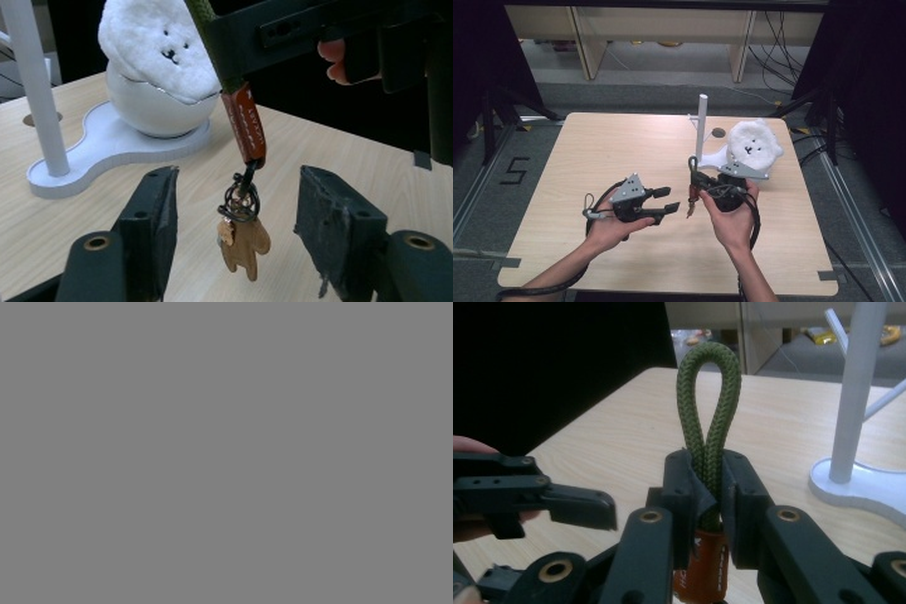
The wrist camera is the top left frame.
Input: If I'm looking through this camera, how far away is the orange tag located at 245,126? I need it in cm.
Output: around 13.5 cm
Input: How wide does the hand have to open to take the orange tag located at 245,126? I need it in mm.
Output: around 13 mm
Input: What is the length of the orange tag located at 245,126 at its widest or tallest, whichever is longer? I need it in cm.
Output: around 3.7 cm
